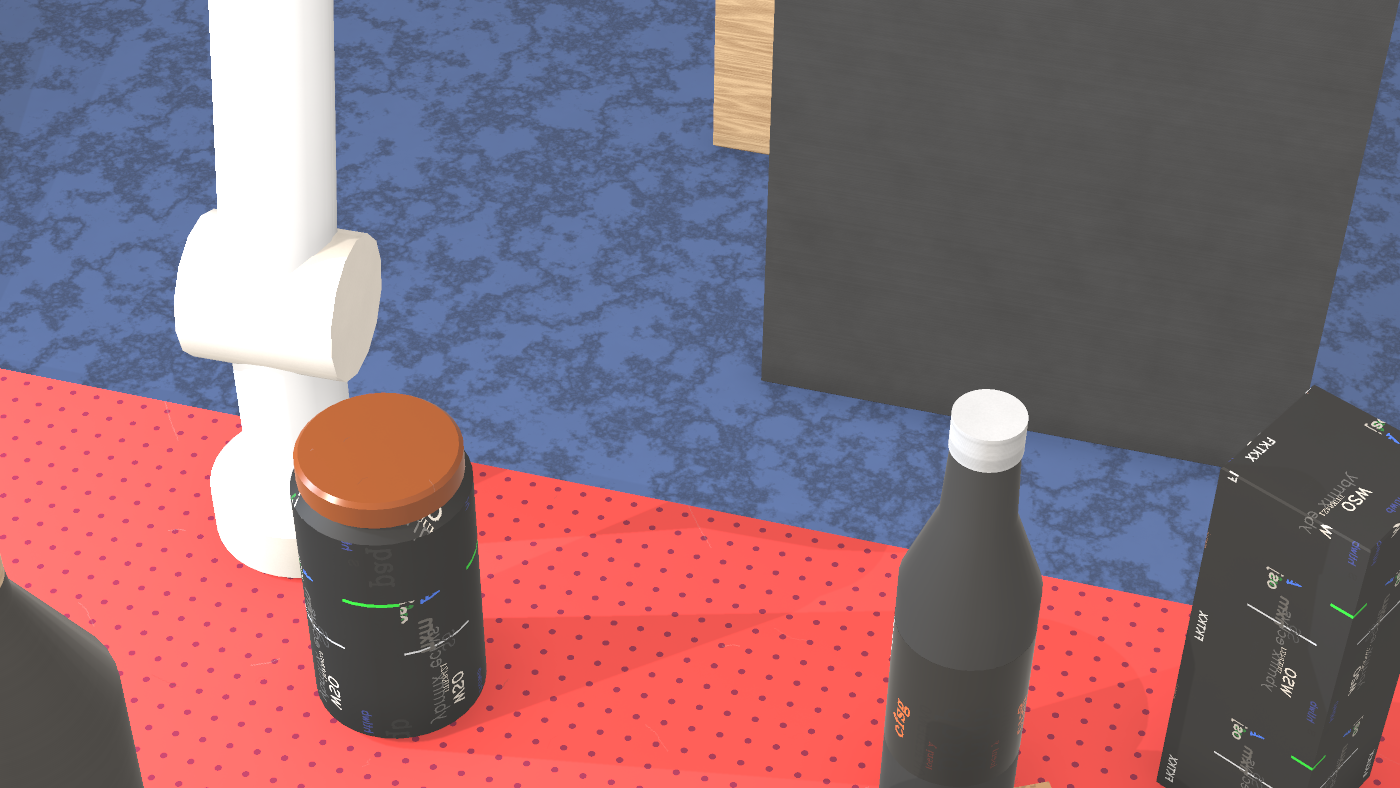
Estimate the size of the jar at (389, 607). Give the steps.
True size: about 16.3 cm
Opposite edges: (375, 393), (399, 738)
Size in the image = sqrt((399 - 375)^2 + (738 - 393)^2) = 346 px
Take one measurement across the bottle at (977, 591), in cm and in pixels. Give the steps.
True size: about 5.9 cm
Opposite edges: (897, 584), (1041, 598)
Size in the image = sqrt((1041 - 897)^2 + (598 - 584)^2) = 145 px
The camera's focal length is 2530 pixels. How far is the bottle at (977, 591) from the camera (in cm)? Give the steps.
Distance = focal length * true size / size in the image = 2530 * 5.9 / 145 = 102.9 cm
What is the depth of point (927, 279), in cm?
250.7
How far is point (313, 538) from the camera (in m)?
1.083
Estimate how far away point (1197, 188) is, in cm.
235.0
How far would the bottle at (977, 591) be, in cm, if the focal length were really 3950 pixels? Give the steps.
Distance = focal length * true size / size in the image = 3950 * 5.9 / 145 = 160.7 cm
